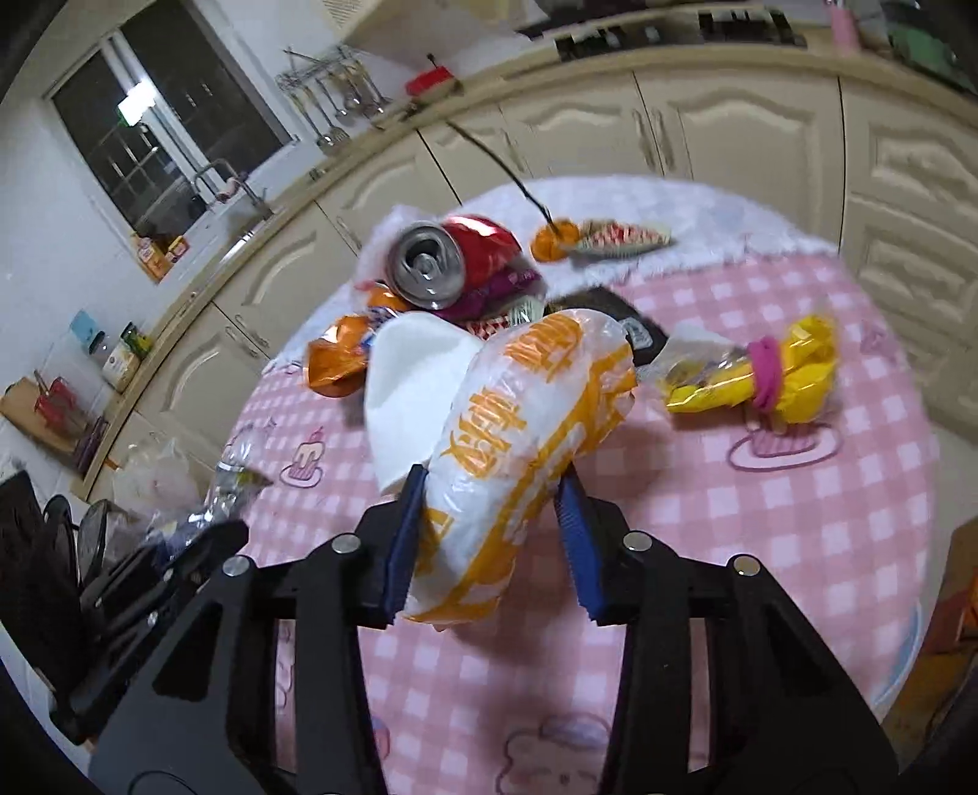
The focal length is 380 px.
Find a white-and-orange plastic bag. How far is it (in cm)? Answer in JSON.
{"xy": [526, 416], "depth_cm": 10.5}
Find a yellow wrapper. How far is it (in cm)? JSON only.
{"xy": [764, 373], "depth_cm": 12.2}
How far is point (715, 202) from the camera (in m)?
0.233
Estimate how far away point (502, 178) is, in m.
1.038
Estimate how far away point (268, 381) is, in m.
0.381
